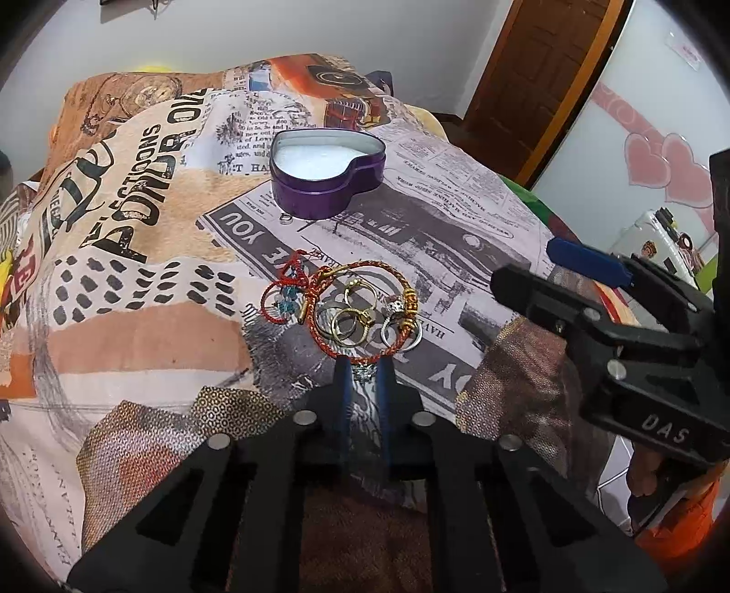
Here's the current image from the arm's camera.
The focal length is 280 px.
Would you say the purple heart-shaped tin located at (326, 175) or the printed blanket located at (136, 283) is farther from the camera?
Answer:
the purple heart-shaped tin
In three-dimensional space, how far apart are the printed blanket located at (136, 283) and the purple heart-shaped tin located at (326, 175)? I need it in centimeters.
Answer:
14.6 centimeters
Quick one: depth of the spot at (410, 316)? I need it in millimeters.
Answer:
141 millimeters
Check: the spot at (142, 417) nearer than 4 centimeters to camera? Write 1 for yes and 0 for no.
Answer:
0
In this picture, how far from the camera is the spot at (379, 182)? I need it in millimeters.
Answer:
233 millimeters
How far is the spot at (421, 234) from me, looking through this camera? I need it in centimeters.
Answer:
19.4 centimeters
